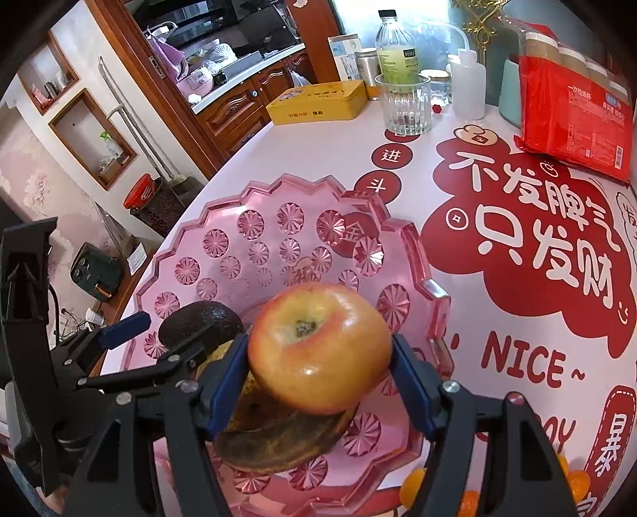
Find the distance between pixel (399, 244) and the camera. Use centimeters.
I'd estimate 14.8 centimeters.
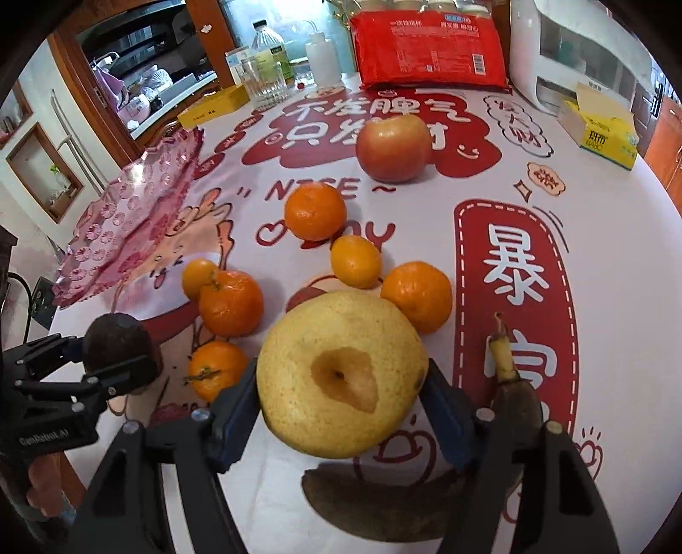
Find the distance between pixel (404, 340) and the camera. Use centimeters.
I'd estimate 9.3 centimeters.
